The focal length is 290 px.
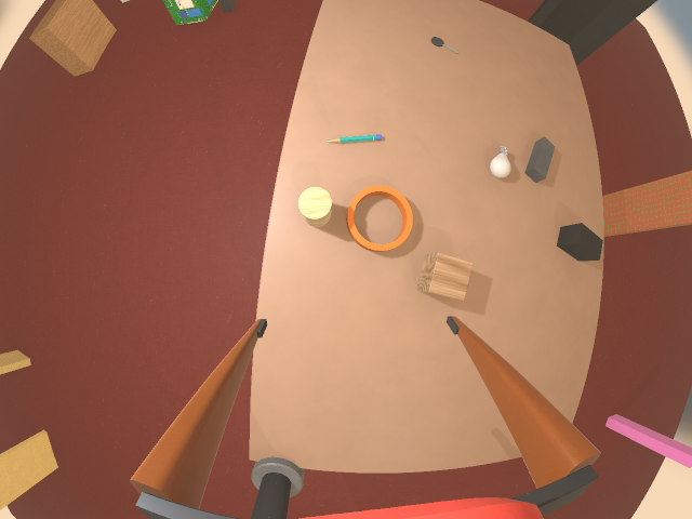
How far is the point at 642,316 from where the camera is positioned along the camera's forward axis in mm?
1246

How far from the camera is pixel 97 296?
103.2 centimetres

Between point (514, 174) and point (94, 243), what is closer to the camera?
point (514, 174)

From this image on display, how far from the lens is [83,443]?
3.174ft

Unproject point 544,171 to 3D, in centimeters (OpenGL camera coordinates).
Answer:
(35.7, 15.9, -41.2)

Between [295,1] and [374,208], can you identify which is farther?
[295,1]

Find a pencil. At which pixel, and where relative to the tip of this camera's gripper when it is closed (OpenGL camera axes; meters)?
(357,138), offset (0.010, 0.220, -0.254)

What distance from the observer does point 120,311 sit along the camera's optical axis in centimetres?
104.1

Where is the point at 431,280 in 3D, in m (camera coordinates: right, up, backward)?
(0.113, -0.028, -0.364)

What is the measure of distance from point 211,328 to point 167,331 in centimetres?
22.9

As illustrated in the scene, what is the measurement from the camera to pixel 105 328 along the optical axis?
1.029 m

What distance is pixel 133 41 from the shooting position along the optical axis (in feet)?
3.561

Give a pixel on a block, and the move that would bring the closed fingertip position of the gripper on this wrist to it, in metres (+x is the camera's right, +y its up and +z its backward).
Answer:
(540, 160), offset (0.343, 0.214, -0.255)

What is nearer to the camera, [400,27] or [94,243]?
[400,27]

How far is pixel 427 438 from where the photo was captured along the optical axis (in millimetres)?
409

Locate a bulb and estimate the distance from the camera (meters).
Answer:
[501, 163], 0.400 meters

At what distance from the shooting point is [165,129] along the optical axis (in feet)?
3.569

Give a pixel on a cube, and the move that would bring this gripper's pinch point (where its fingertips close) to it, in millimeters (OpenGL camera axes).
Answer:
(444,276), offset (125, 13, -208)

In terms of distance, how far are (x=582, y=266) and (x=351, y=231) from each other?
479 mm

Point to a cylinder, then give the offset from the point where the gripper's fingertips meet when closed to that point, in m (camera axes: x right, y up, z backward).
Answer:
[315, 205], offset (-0.045, 0.101, -0.190)

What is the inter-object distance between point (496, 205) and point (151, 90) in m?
1.659

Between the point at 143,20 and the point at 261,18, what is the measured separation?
3.138ft

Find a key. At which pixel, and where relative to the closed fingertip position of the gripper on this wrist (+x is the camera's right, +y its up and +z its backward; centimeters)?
(441, 43), offset (18.5, 46.9, -28.1)
